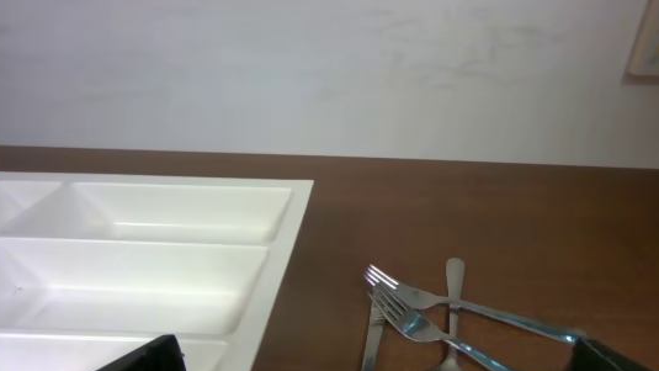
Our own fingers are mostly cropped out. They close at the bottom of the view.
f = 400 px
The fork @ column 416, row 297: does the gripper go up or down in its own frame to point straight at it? down
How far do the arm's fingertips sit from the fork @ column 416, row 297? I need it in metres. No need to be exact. ~0.26 m
